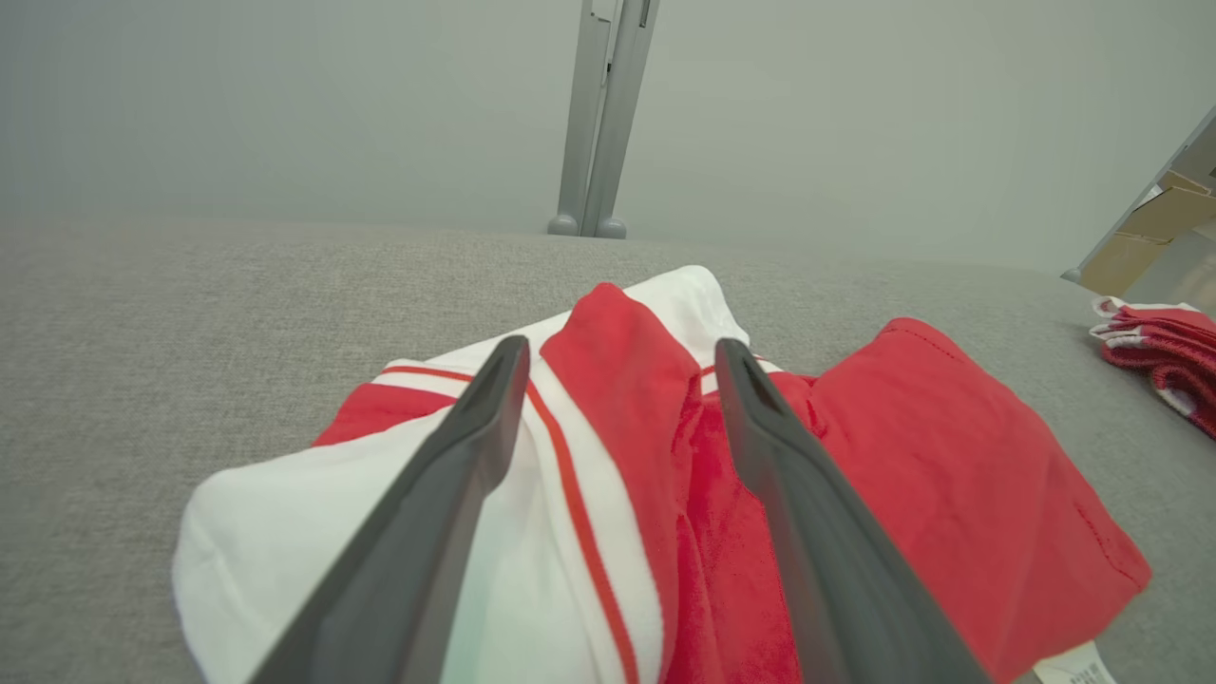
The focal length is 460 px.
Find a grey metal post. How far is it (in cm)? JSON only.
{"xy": [611, 117], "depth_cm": 54.5}
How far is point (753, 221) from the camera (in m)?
0.676
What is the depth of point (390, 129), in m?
0.507
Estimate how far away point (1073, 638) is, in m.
0.139
